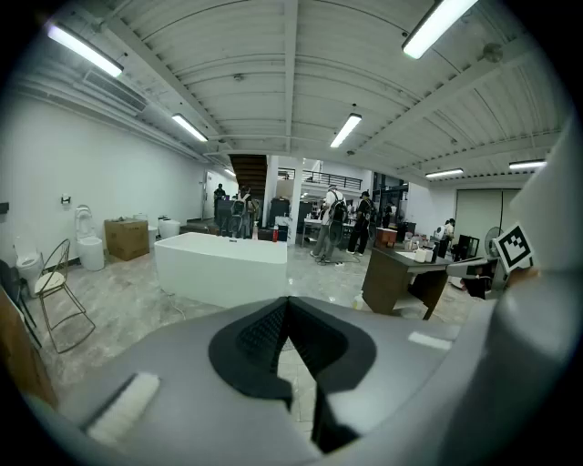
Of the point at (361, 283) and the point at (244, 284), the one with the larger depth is the point at (361, 283).
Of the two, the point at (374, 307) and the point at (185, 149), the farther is the point at (185, 149).
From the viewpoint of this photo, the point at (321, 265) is 2.7 m away.
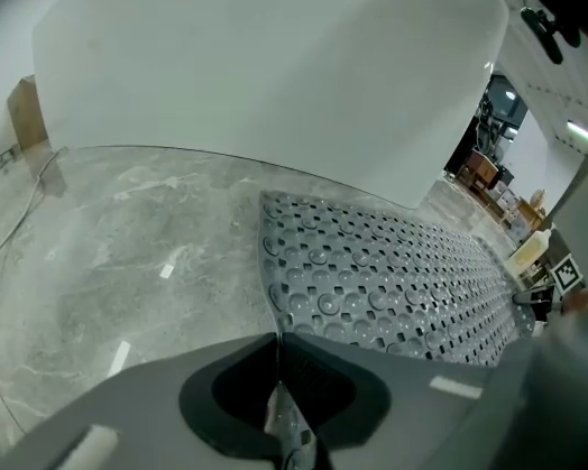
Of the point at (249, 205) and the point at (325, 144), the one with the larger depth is the point at (325, 144).
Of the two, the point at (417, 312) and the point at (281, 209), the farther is the point at (281, 209).
